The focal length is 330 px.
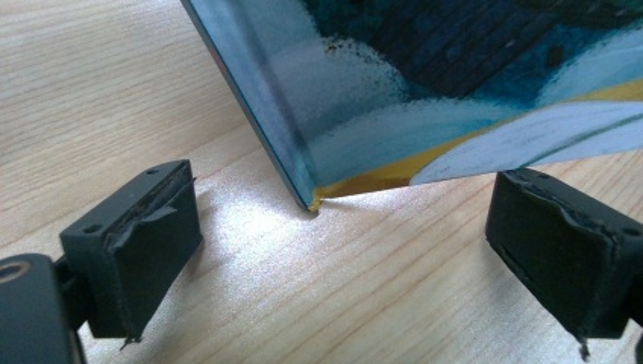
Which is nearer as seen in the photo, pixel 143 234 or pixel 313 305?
pixel 143 234

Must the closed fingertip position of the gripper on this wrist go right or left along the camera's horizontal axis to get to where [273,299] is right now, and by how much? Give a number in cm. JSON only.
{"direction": "left", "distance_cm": 2.3}

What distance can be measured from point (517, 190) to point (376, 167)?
35mm

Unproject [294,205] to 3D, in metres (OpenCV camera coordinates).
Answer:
(-0.008, 0.007, 0.105)

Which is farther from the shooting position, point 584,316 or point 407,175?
point 407,175

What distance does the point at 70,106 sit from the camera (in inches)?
4.37

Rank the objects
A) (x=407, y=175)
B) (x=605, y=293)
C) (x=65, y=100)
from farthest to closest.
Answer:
1. (x=65, y=100)
2. (x=407, y=175)
3. (x=605, y=293)

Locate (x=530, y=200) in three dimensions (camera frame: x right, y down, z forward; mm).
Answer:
(48, 4, 76)

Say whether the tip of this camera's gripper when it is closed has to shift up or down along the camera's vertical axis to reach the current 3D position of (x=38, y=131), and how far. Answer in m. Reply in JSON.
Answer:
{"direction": "up", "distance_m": 0.019}

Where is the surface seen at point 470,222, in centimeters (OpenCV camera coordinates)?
(4.9, 1.3, 10.7)

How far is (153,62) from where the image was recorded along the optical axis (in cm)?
12.1

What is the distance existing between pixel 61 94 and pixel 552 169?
173mm

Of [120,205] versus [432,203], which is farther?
[432,203]

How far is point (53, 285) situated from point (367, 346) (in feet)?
0.242

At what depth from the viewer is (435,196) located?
0.109 meters

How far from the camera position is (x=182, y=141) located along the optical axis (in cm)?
11.0

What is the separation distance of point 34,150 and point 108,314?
76 millimetres

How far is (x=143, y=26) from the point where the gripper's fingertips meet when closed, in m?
0.102

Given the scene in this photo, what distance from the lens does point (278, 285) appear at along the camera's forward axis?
95 mm

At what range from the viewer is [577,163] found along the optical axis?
117 mm

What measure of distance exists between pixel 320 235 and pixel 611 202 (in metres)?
0.101

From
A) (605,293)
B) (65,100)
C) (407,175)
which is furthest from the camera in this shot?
(65,100)

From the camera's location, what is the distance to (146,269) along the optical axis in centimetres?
6.7

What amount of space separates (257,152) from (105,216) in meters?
0.054

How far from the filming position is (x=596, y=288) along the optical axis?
0.062m

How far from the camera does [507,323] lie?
9.6 centimetres

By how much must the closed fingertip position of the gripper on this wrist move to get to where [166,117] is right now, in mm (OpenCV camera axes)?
(-63, -24, 1)
